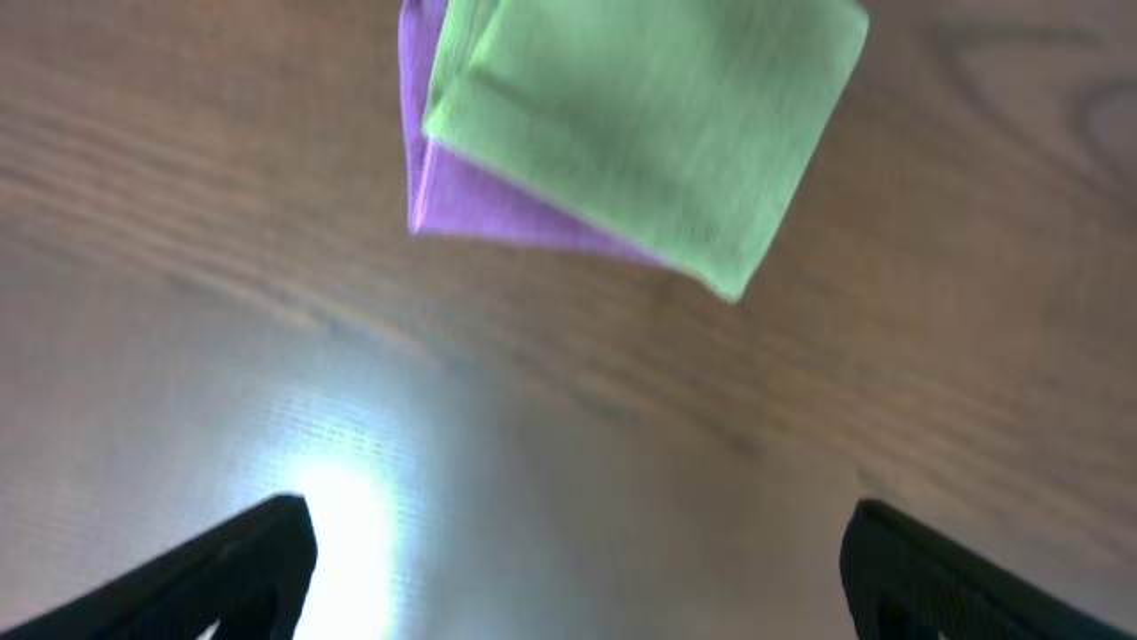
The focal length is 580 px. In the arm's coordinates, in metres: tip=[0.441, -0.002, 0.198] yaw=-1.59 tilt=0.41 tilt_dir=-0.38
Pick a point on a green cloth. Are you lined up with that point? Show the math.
Green cloth: pixel (642, 107)
Spot straight below the gripper: (510, 357)
Error right in the picture ~ 0.046 m
Error up in the picture ~ 0.107 m
Picture right, in the arm's axes = (cos(yaw), sin(yaw)) = (cos(-1.59), sin(-1.59)) = (-0.019, -1.000)
Picture up, in the arm's axes = (-sin(yaw), cos(yaw)) = (1.000, -0.019)
Move = error right * picture right + error up * picture up = 0.046 * (-0.019, -1.000) + 0.107 * (1.000, -0.019) = (0.106, -0.048) m
Target = tip + move = (0.441, -0.002) + (0.106, -0.048) = (0.547, -0.050) m
Length of the move = sqrt(0.106**2 + (-0.048)**2) = 0.116 m
Lined up (within 0.02 m)? 0.116 >= 0.02, so no
